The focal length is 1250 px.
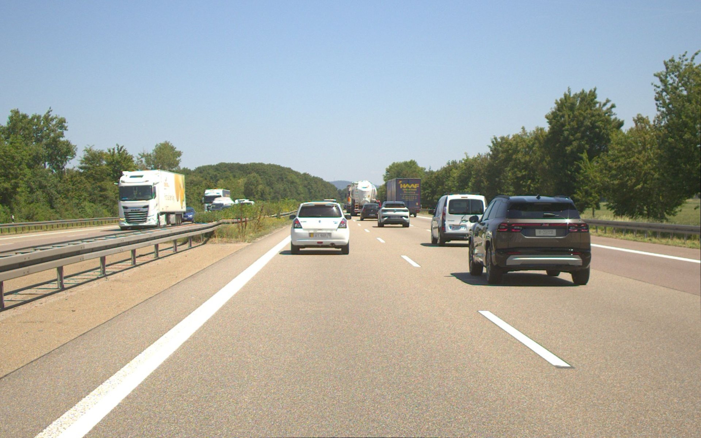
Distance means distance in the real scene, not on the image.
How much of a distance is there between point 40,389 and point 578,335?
22.3 ft

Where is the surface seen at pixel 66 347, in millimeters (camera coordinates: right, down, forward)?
(-2925, 1369, 12999)

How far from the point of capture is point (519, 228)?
21645 mm

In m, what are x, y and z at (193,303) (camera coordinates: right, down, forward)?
(-2.28, 1.31, 18.42)

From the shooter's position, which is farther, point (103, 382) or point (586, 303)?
point (586, 303)

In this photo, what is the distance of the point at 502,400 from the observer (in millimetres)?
9701

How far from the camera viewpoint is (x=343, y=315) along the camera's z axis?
657 inches

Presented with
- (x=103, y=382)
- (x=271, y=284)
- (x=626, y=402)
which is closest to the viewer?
(x=626, y=402)

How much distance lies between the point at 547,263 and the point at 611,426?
13.0 m

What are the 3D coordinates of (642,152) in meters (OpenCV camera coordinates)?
(16.95, -3.56, 72.05)

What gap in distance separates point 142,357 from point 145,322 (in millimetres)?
3397

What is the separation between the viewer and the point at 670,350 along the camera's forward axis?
13.0 metres

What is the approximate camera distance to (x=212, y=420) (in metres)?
8.73

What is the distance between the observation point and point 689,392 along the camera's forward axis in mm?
10256

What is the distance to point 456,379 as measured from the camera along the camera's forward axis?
1085 centimetres

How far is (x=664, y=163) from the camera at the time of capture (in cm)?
6549

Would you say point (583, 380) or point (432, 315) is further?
point (432, 315)

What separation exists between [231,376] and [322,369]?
91 centimetres

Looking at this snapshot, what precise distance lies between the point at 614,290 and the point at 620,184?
57.8 metres

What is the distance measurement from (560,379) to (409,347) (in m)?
2.78

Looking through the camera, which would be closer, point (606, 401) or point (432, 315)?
point (606, 401)

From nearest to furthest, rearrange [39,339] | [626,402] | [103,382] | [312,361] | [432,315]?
[626,402] → [103,382] → [312,361] → [39,339] → [432,315]

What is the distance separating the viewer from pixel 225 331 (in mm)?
14720
